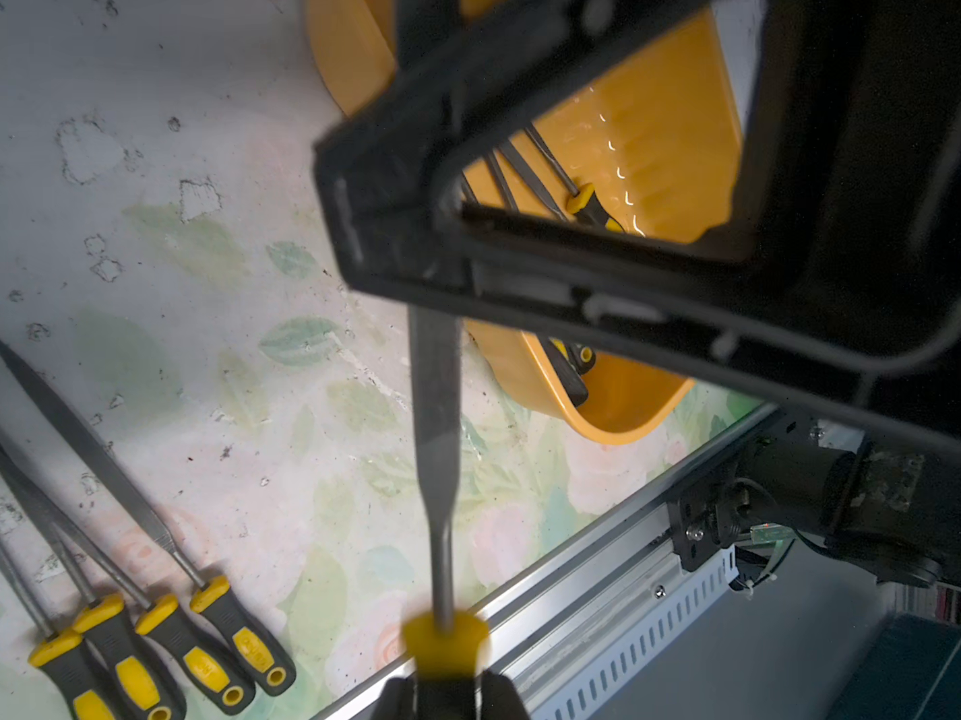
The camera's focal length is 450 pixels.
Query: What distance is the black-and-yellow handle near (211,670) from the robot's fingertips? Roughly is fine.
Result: 15 centimeters
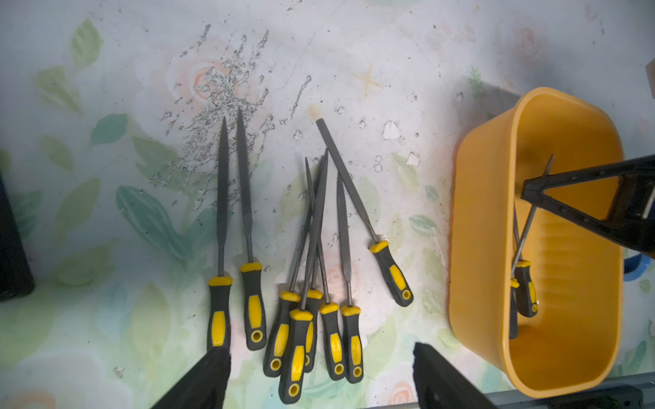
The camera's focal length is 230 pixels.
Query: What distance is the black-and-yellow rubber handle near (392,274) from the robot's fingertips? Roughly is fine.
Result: 13 centimeters
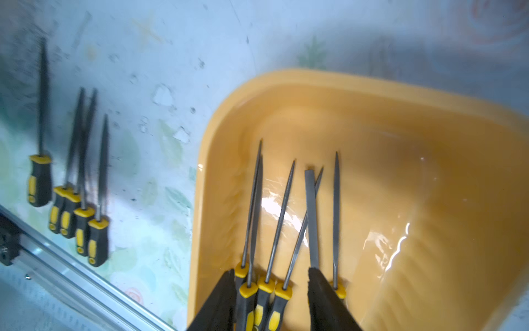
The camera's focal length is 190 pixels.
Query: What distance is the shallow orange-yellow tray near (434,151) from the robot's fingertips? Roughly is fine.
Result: 14 centimeters
